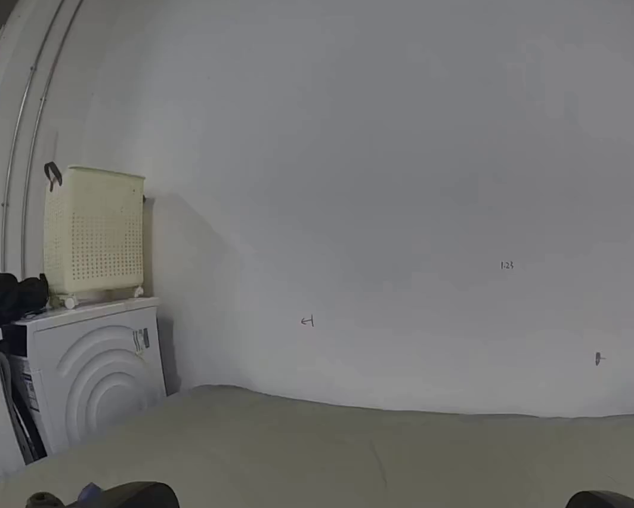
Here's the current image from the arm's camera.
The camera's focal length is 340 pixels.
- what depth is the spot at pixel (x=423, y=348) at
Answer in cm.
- 97.6 centimeters
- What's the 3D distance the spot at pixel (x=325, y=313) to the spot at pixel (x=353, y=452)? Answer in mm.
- 487 millimeters
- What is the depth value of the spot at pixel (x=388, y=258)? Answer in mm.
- 1033 millimeters
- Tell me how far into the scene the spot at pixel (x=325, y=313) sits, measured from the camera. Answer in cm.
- 109.4 centimeters
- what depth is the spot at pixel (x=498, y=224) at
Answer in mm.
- 923 millimeters
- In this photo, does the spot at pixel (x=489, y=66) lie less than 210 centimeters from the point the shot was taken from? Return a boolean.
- true
